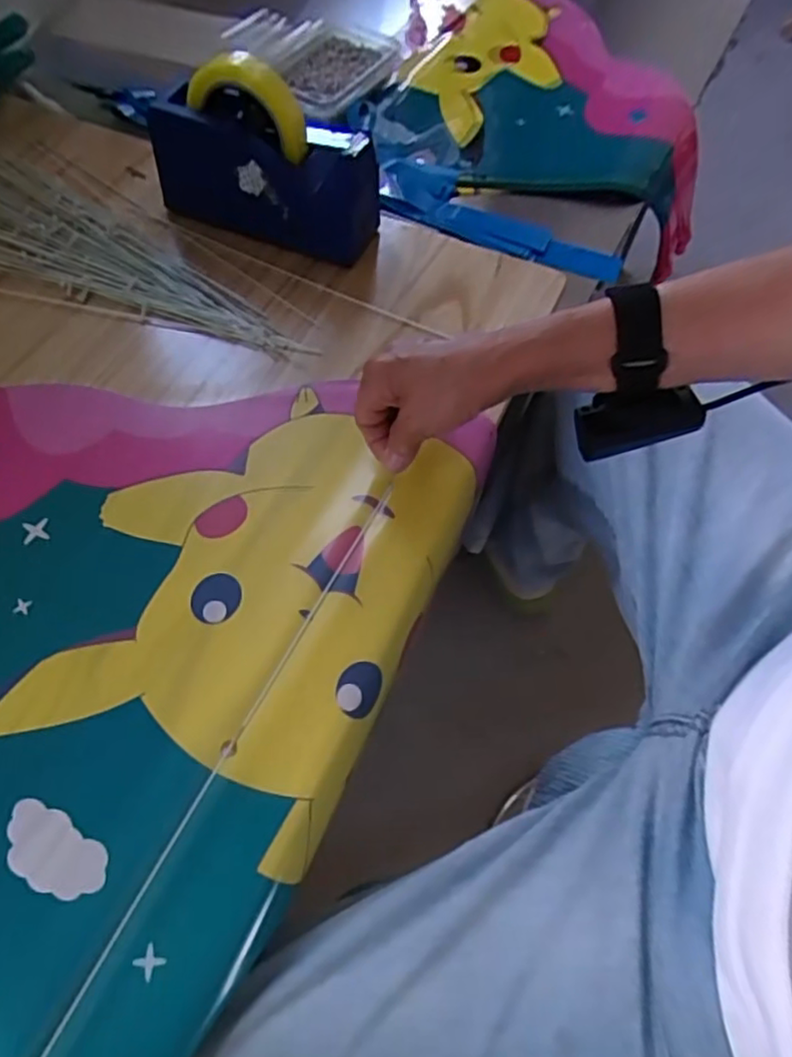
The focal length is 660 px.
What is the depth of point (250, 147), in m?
0.551
